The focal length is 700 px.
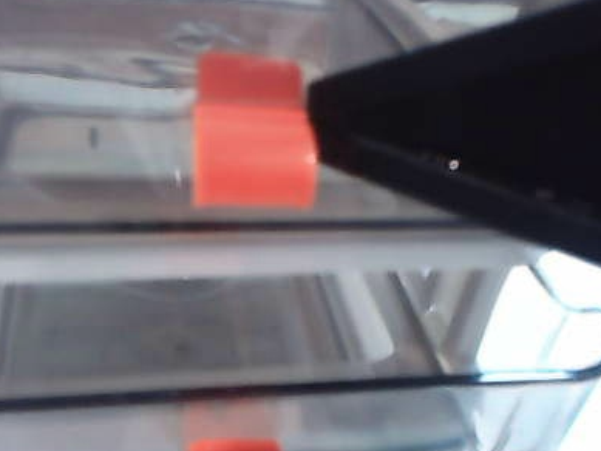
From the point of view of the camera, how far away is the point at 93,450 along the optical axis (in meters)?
0.130

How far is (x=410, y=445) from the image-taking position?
147 millimetres

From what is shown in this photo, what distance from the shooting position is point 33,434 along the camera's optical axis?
129 mm

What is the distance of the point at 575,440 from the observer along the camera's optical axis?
0.759 feet

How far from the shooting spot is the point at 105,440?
0.131 m

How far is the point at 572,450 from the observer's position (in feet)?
0.748

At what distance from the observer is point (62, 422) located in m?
0.131

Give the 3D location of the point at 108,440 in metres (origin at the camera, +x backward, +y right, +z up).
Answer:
(-0.131, -0.036, -0.041)

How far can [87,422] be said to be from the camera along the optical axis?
13.1 centimetres

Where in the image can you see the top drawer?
(28, 127)
